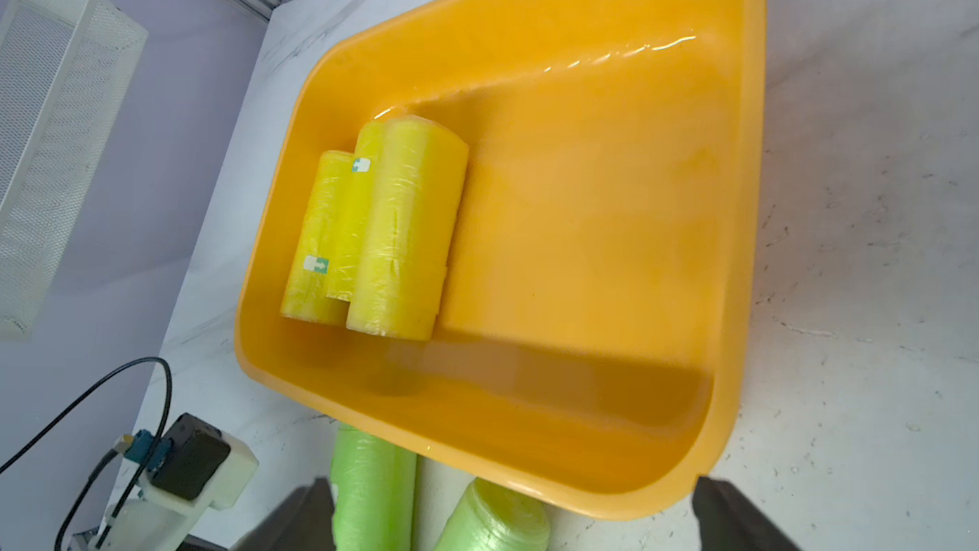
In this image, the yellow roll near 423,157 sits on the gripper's left.
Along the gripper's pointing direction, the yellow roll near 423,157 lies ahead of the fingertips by 0.240 meters.
